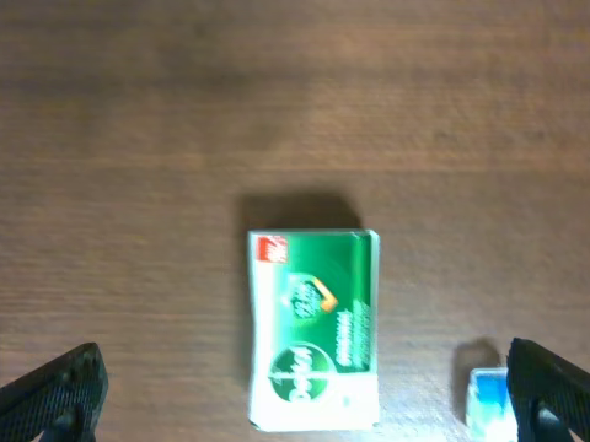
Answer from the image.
[request] How far back from the lens is point (166, 195) in centimetres? A rough figure will do.
[reply] roughly 20 cm
[request] What's the camera's distance to point (499, 128) in centimetres? A rough figure will do.
[reply] roughly 21 cm
[request] i need the depth for point (450, 280)
Report lengths in centimetres. A rough figure will do.
[reply] roughly 21 cm
[request] How far away does point (166, 298) sit from the point where this was shot in centimetres? A rough figure will do.
[reply] roughly 20 cm
[request] I want to know how far point (250, 90) is from the camera. Report lengths in centimetres. A rough figure will do.
[reply] roughly 20 cm
[request] What is the depth value of point (554, 42) in centimetres? A rough figure will do.
[reply] roughly 21 cm
[request] depth from camera for point (39, 43)
Report lengths in centimetres. A rough figure will do.
[reply] roughly 20 cm
